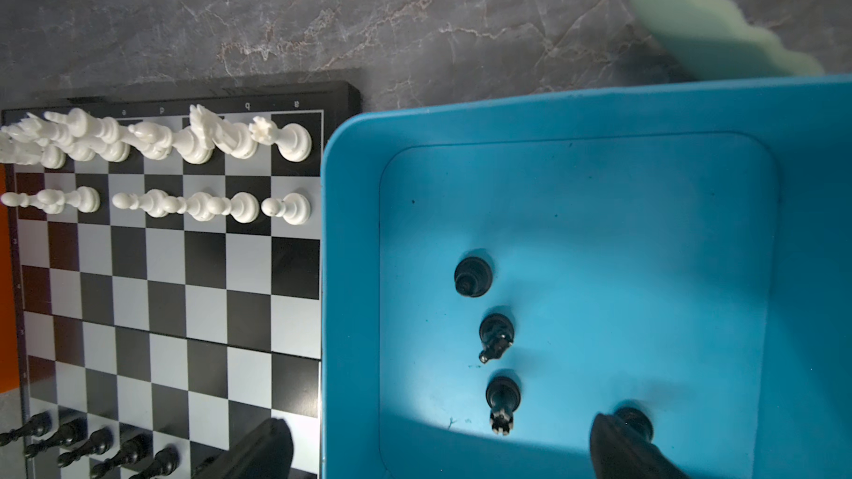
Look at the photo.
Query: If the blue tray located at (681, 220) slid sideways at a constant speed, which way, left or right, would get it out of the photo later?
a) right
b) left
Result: b
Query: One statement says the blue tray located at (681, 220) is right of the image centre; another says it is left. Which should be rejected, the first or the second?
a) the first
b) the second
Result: b
